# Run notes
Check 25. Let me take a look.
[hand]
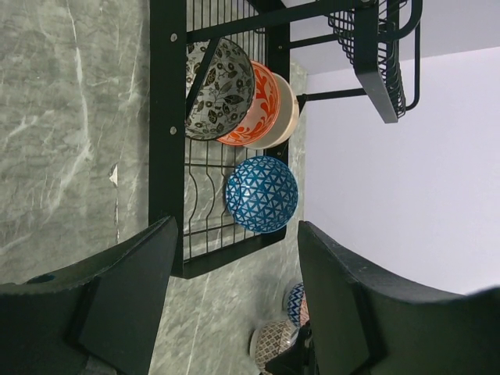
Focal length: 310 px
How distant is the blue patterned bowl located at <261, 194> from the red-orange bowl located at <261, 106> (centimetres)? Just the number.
13.3
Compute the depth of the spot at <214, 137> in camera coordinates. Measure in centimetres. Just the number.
34.3
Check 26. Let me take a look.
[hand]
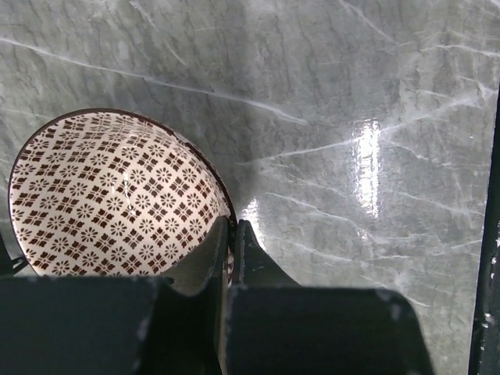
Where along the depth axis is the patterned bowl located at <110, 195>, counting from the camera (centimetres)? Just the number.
18.4
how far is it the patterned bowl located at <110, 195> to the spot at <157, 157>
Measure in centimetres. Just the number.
3.9
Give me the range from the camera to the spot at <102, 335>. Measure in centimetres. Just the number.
3.0
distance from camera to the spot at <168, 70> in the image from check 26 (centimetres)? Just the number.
18.0
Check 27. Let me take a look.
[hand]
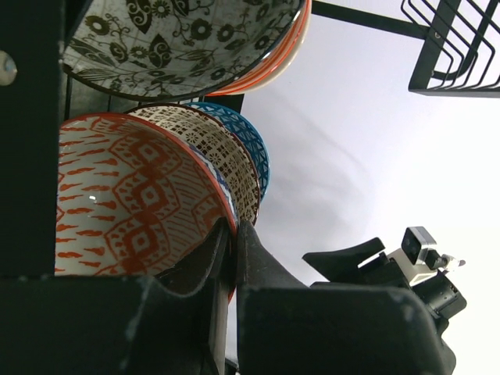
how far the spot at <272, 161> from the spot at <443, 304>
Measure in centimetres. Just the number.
40.5
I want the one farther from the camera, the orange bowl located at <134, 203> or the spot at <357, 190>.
spot at <357, 190>
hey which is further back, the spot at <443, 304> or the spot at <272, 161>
spot at <272, 161>
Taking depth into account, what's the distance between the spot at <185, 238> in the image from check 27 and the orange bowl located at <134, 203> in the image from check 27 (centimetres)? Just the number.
3.5
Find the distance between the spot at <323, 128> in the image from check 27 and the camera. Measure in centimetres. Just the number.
64.6
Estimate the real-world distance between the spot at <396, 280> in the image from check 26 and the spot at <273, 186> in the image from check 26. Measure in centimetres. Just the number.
10.7
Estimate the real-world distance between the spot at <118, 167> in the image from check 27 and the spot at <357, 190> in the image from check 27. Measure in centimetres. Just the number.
60.4
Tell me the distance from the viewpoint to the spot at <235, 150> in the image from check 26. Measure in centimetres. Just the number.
19.1
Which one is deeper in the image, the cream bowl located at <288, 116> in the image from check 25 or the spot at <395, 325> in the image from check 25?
cream bowl located at <288, 116> in the image from check 25
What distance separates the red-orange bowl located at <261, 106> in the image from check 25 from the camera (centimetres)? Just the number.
43.7
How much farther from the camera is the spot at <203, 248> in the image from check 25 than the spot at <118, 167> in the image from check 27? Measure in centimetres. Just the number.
29.8
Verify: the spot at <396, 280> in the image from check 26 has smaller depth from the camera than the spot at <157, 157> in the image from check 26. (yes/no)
no
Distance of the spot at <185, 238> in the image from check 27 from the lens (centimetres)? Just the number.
16.9
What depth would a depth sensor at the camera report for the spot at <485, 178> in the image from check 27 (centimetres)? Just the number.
63.1
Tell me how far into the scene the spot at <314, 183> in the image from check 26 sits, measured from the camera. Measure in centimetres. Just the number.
19.2
